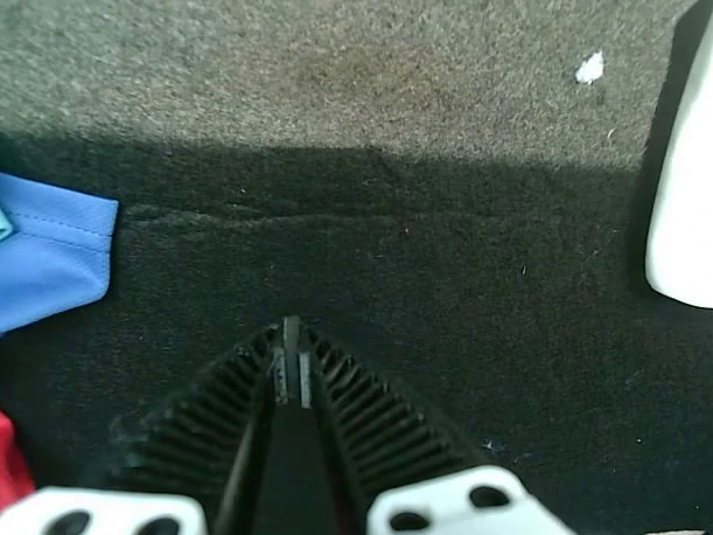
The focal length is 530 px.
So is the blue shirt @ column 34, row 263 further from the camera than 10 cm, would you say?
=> Yes.
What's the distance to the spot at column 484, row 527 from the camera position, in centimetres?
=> 7.4 cm.
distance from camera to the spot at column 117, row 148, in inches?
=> 7.4 in.
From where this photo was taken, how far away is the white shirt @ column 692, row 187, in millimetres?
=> 193 mm.
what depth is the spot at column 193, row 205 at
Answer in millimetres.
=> 196 mm.
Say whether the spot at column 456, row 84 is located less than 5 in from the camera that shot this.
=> No.
